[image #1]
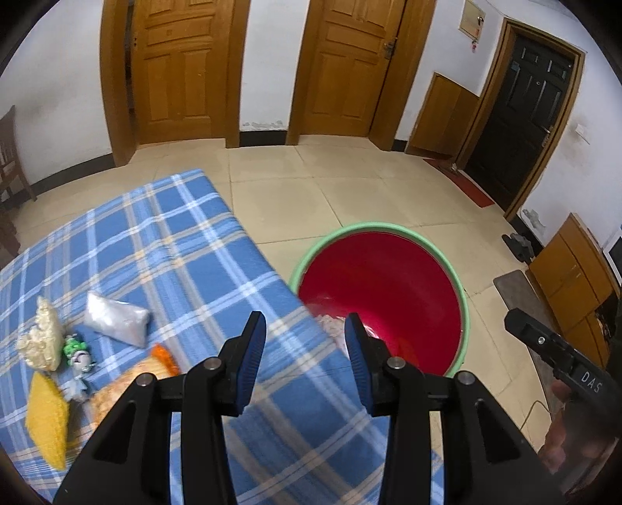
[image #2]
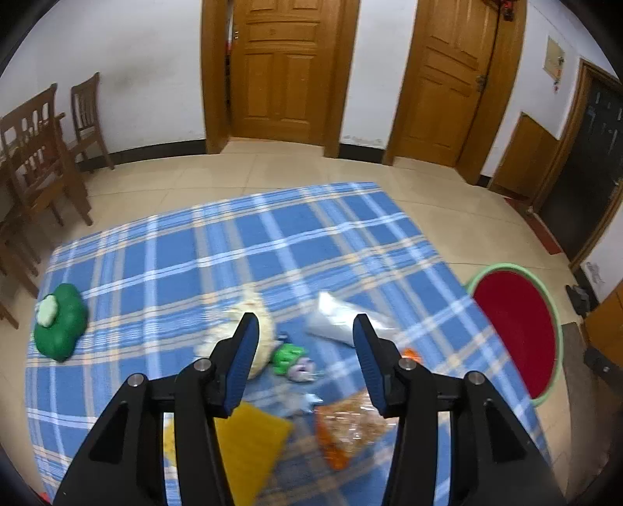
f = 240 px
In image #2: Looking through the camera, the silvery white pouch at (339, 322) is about 18.2 centimeters away.
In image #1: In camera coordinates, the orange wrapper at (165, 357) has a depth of 14.6 centimeters.
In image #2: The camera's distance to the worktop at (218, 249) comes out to 25.5 centimeters.
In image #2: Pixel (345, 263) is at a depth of 25.5 centimeters.
